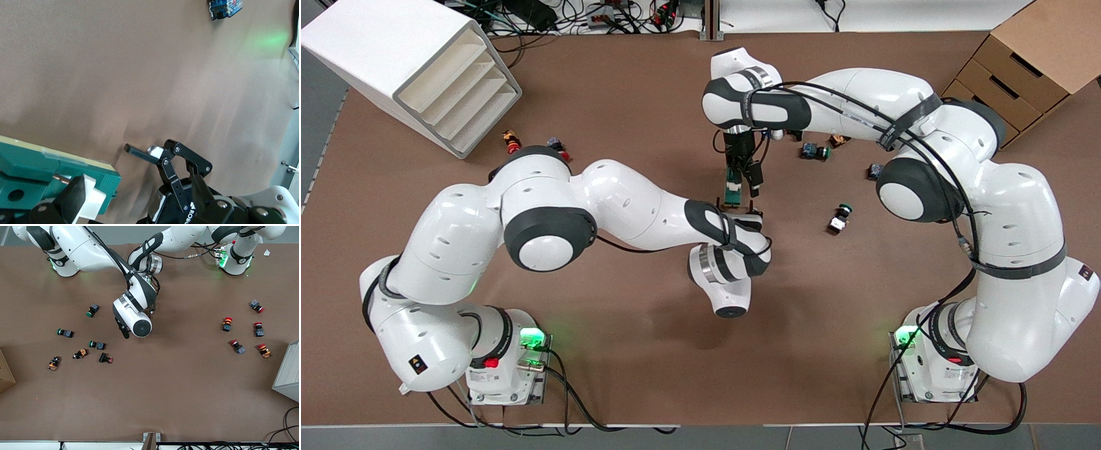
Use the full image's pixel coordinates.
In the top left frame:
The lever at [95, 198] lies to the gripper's left.
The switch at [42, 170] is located 7.8 centimeters from the end effector's fingertips.
